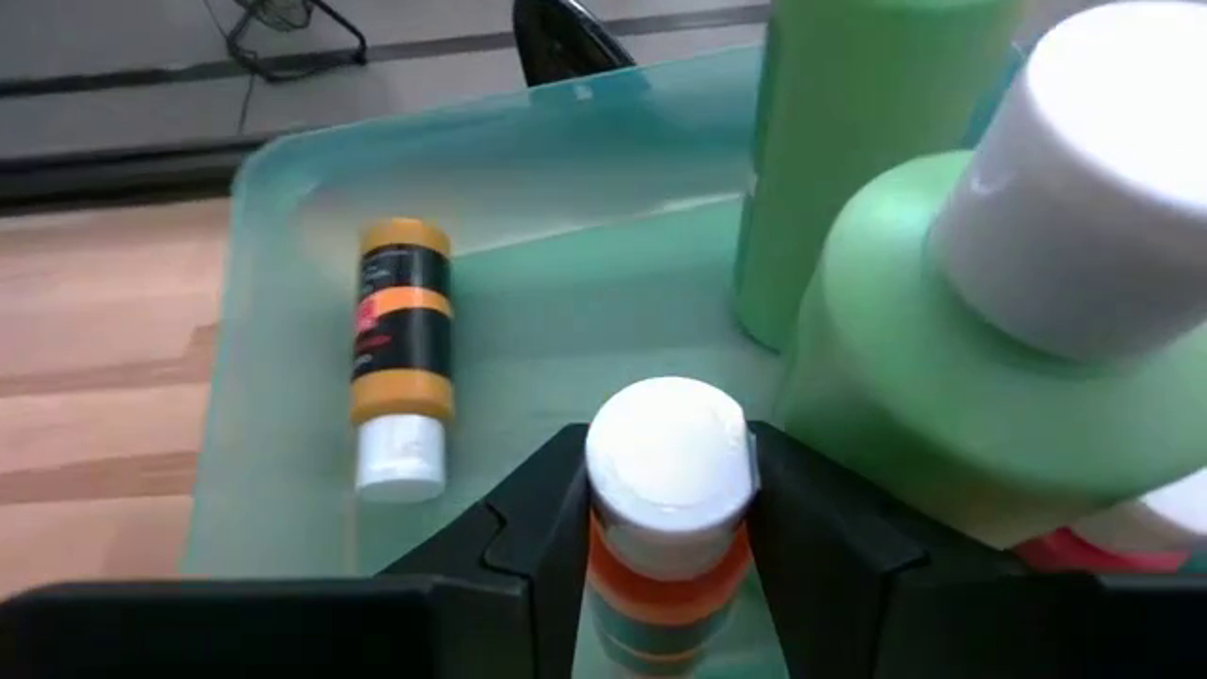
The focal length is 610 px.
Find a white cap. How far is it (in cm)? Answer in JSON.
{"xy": [668, 436], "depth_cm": 9.6}
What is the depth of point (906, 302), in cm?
7.0
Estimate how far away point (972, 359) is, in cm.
6.5
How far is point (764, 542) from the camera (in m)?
0.090
